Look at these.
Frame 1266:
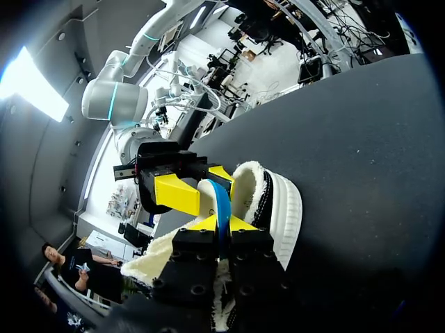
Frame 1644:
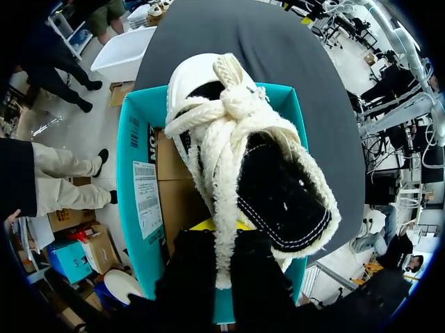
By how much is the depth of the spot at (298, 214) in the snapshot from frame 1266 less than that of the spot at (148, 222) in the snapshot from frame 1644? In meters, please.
0.080

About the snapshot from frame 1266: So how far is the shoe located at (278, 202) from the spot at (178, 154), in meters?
0.145

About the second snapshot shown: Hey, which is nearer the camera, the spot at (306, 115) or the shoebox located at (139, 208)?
shoebox located at (139, 208)

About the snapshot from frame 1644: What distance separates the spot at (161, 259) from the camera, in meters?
0.199

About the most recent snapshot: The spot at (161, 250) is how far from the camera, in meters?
0.209

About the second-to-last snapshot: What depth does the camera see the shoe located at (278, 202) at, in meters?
0.109

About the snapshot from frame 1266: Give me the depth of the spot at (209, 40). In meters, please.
4.204

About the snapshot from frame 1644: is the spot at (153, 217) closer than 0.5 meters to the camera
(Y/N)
Y

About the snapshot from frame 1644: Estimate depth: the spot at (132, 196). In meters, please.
0.159

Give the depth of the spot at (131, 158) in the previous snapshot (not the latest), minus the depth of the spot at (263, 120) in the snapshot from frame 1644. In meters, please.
0.146

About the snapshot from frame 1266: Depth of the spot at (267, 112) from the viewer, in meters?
0.237

